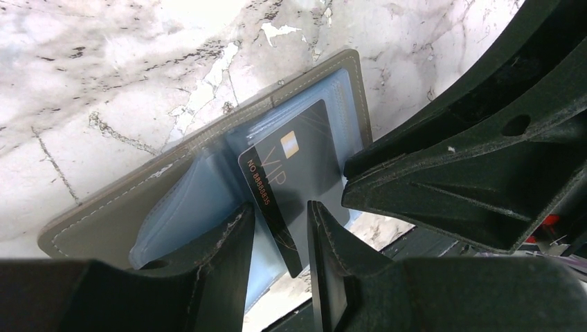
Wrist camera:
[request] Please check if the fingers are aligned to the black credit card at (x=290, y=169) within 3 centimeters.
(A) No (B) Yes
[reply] (B)
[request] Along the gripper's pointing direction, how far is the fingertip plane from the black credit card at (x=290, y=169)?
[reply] 13 millimeters
